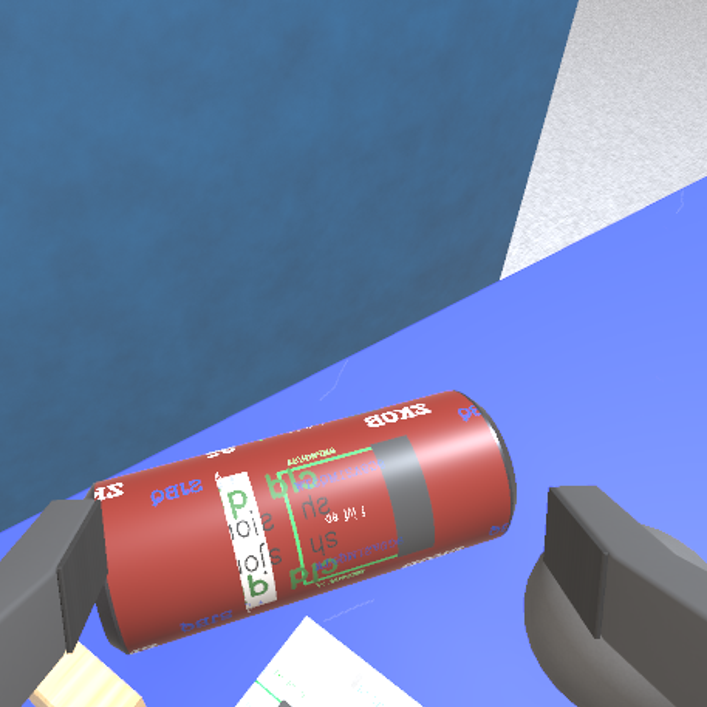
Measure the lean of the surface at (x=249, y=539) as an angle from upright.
54 deg.

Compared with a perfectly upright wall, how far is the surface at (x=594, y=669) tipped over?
26 deg.

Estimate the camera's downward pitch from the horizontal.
47 deg.

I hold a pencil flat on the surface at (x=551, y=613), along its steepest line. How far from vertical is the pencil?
24 deg.

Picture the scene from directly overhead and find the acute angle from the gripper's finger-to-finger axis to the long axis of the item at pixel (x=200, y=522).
17 deg.

